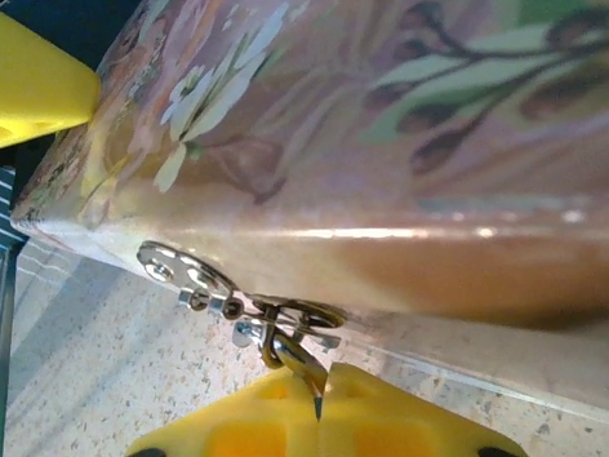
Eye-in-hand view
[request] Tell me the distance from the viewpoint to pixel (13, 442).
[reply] It's roughly 31.5 cm from the lens.
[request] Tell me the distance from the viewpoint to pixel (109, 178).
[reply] It's roughly 10.6 cm from the lens.
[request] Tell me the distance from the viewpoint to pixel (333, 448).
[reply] It's roughly 6.5 cm from the lens.
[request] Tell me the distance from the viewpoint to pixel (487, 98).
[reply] It's roughly 3.8 cm from the lens.
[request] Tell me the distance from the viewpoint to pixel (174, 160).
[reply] It's roughly 8.0 cm from the lens.
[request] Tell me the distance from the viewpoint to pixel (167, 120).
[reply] It's roughly 9.2 cm from the lens.
